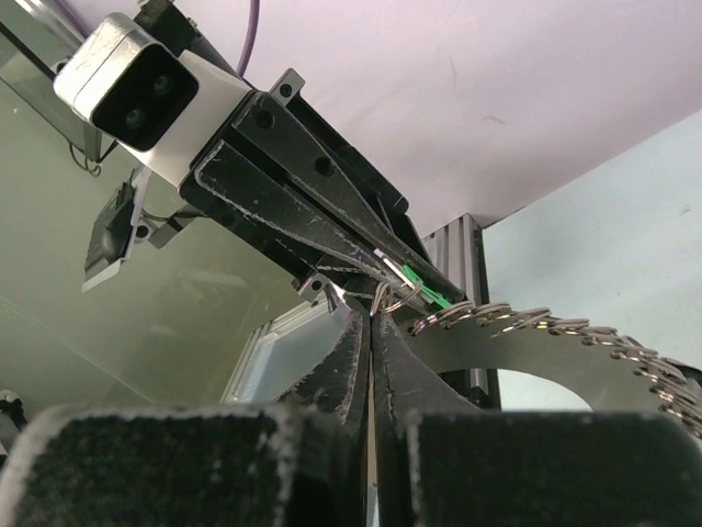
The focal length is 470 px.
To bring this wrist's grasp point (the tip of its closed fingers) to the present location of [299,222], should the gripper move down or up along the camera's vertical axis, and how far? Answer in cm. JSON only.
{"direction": "up", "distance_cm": 3.6}

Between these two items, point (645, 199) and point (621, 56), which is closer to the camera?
point (645, 199)

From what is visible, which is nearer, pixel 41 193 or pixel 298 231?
pixel 298 231

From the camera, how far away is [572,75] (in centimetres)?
64.6

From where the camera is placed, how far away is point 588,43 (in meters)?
0.619

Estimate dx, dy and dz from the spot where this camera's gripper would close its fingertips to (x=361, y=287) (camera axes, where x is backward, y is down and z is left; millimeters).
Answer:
(-91, -6, 2)

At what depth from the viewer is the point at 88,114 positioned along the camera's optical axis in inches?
7.38

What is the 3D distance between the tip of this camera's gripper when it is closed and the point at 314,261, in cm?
10.2

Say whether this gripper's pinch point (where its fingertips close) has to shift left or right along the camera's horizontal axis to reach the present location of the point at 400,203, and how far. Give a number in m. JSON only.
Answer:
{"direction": "right", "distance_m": 0.021}

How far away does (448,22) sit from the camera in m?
0.637

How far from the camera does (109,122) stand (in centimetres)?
19.6

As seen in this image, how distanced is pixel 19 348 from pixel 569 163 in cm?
169.5

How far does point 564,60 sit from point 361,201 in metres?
0.578

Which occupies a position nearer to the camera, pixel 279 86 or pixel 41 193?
pixel 279 86

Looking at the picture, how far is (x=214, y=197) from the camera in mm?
222

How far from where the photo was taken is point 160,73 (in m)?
0.199

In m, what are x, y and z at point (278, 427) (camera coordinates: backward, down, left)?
(-0.034, 0.012, 0.005)

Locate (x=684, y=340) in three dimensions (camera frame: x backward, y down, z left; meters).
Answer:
(-0.385, 0.066, -0.285)

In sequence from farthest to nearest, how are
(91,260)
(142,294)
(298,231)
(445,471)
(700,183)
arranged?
1. (142,294)
2. (91,260)
3. (700,183)
4. (298,231)
5. (445,471)

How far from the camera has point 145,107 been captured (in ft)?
0.671

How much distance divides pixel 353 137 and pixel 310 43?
0.153 metres

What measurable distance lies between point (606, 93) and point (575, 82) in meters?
0.047

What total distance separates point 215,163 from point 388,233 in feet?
0.268

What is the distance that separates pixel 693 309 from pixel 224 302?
1.175 meters

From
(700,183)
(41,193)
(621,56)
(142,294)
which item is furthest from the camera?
(142,294)

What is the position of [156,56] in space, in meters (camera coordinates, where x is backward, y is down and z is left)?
(-0.192, -0.083, 0.078)

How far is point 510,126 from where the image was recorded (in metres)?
0.705
